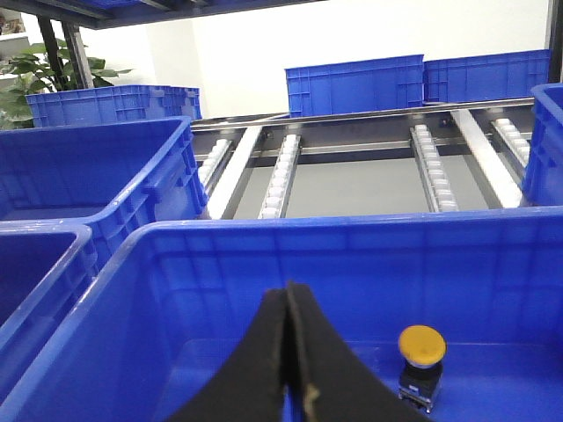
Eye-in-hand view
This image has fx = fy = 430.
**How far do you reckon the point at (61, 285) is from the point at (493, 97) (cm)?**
167.0

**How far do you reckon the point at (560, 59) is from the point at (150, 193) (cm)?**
163.2

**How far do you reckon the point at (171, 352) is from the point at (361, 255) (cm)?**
24.0

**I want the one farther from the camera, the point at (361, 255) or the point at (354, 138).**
point at (354, 138)

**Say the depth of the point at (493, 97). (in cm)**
164.5

